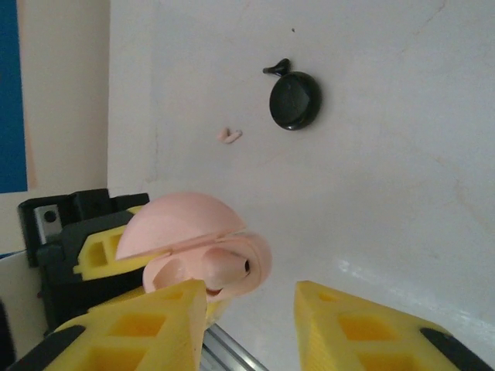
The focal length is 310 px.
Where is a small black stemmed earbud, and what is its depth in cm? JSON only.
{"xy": [276, 67], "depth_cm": 27.5}
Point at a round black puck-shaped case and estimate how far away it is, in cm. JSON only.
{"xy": [295, 100], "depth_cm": 25.3}
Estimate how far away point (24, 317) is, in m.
0.141
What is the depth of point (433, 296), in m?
0.206
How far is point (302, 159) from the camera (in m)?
0.275
